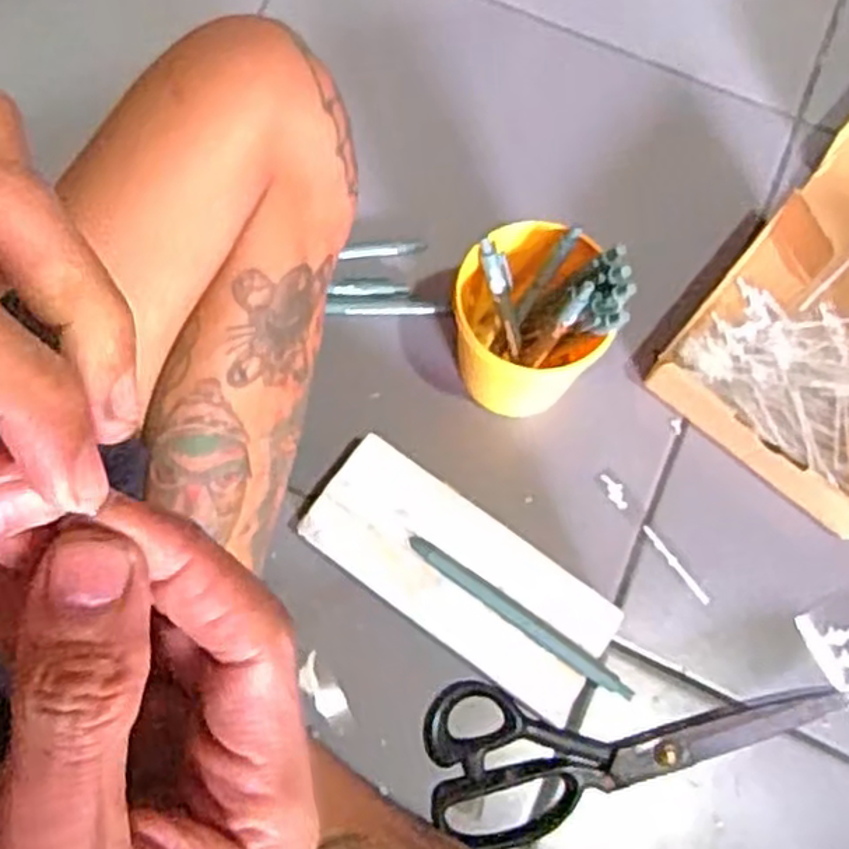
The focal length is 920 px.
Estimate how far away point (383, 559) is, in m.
0.523
